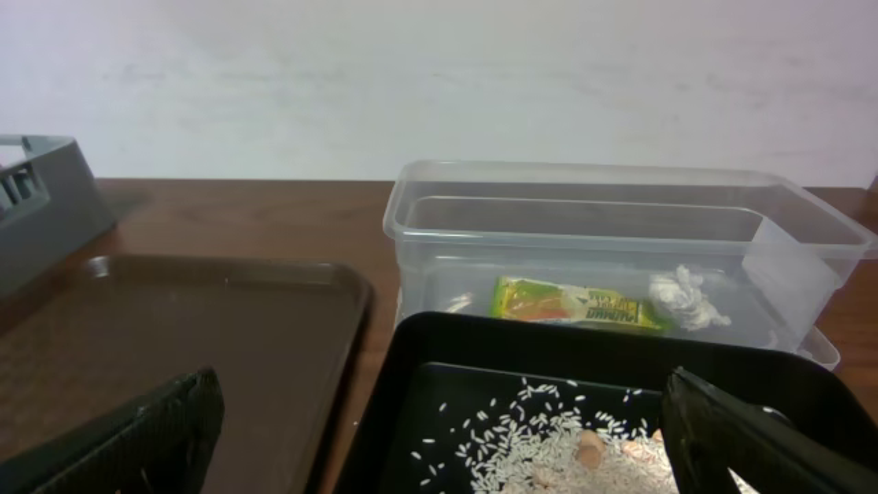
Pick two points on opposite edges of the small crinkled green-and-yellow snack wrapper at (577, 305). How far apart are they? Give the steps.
Real size ≈ 12.1 cm
Endpoints: (494, 296), (658, 314)
Apparent size = sqrt((658 - 494)^2 + (314 - 296)^2) = 165 px
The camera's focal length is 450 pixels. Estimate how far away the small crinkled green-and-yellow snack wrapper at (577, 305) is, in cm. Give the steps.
Depth = focal length * real size / apparent size = 450 * 12.1 / 165 = 33.0 cm
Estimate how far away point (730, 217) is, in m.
0.390
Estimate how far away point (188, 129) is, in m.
0.597
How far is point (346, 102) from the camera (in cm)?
57.0
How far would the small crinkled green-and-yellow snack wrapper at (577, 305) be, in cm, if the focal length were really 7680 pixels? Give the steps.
Depth = focal length * real size / apparent size = 7680 * 12.1 / 165 = 563.2 cm
